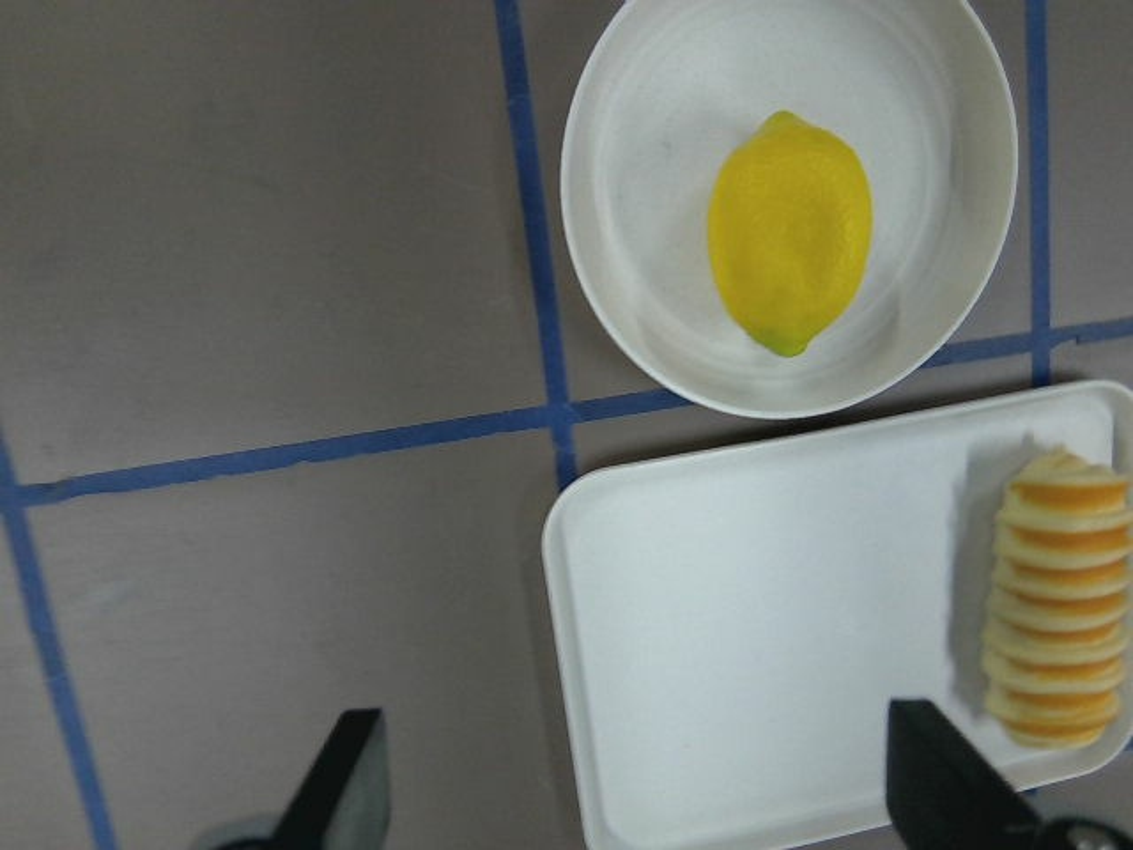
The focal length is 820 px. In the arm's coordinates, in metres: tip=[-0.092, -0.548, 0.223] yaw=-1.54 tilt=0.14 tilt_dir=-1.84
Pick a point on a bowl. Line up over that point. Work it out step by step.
Bowl: at (685, 75)
Spot straight below the gripper: (533, 479)
Gap right in the image ≈ 0.067 m
Gap up in the image ≈ 0.173 m
Image right, in the arm's axes = (cos(yaw), sin(yaw)) = (cos(-1.54), sin(-1.54)) = (0.031, -1.000)
Image up, in the arm's axes = (-sin(yaw), cos(yaw)) = (1.000, 0.031)
Move = gap right × image right + gap up × image up = 0.067 × (0.031, -1.000) + 0.173 × (1.000, 0.031) = (0.175, -0.062) m
Target = tip + move = (-0.092, -0.548) + (0.175, -0.062) = (0.083, -0.610) m
Distance to move = √(0.175² + (-0.062)²) = 0.186 m
Lined up already (within 0.02 m)? 0.186 ≥ 0.02, so no
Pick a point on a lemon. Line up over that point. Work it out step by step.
Lemon: at (792, 208)
Spot straight below the gripper: (533, 479)
Gap right in the image ≈ 0.094 m
Gap up in the image ≈ 0.113 m
Image right, in the arm's axes = (cos(yaw), sin(yaw)) = (cos(-1.54), sin(-1.54)) = (0.031, -1.000)
Image up, in the arm's axes = (-sin(yaw), cos(yaw)) = (1.000, 0.031)
Move = gap right × image right + gap up × image up = 0.094 × (0.031, -1.000) + 0.113 × (1.000, 0.031) = (0.116, -0.090) m
Target = tip + move = (-0.092, -0.548) + (0.116, -0.090) = (0.024, -0.638) m
Distance to move = √(0.116² + (-0.090)²) = 0.147 m
Lined up already (within 0.02 m)? 0.147 ≥ 0.02, so no
